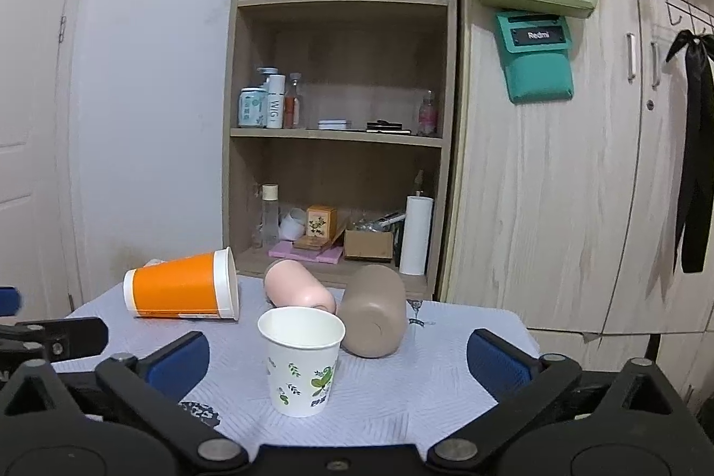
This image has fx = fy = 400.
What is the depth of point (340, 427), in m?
0.317
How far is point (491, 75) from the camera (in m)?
0.668
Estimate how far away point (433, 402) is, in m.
0.355
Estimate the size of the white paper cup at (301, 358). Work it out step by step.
True size ≈ 9.9 cm
Edges: (301, 307), (301, 417)
Size in pixels = 417 - 307 = 110 px
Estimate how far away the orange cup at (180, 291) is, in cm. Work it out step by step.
True size ≈ 7.1 cm
Edges: (177, 259), (183, 318)
Size in pixels = √((183 - 177)² + (318 - 259)²) = 59 px
Distance = focal length × true size / size in pixels = 400 × 7.1 / 59 = 48.1 cm
